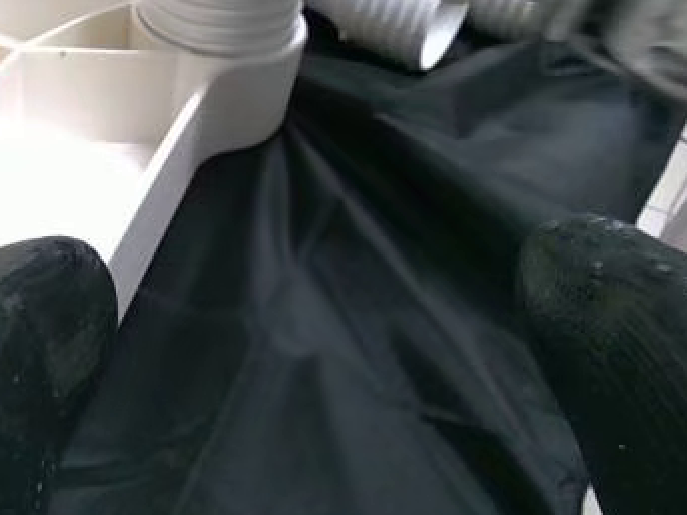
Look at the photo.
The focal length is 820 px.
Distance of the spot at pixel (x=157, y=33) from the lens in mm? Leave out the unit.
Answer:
233
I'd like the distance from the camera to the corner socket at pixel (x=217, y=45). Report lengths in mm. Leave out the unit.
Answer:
230
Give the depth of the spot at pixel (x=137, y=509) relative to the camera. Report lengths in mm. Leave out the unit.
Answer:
170
